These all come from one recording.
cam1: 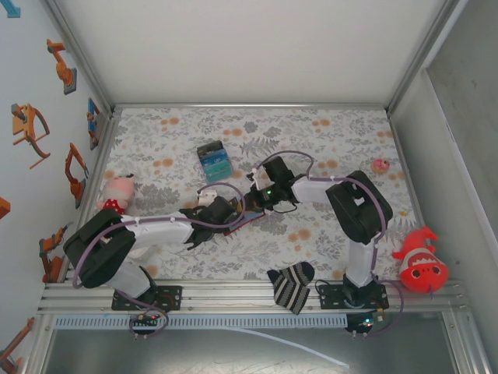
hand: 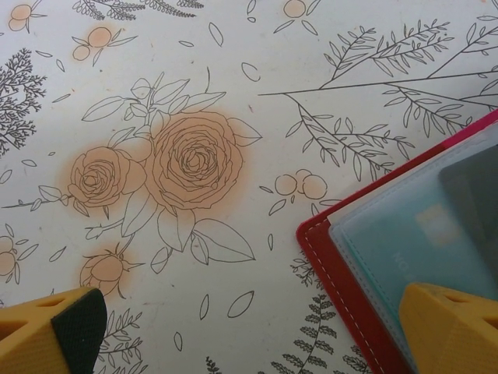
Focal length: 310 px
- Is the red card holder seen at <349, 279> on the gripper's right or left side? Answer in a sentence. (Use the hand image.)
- To line up with the red card holder seen at <349, 279>, the gripper must shift right.
